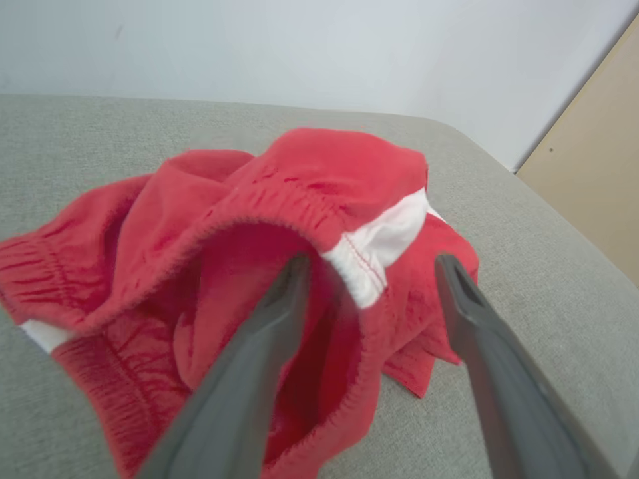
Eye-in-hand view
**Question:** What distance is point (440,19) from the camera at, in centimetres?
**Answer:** 61.6 cm, roughly.

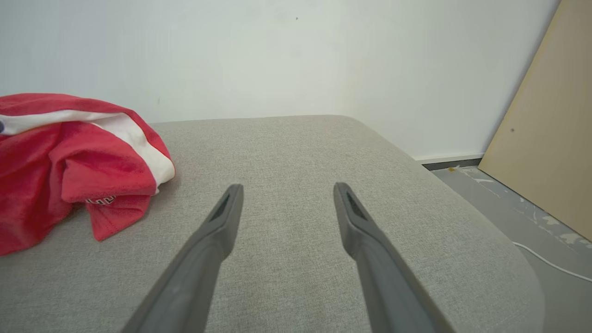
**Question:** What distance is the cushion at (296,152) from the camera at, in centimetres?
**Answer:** 35.8 cm, roughly.

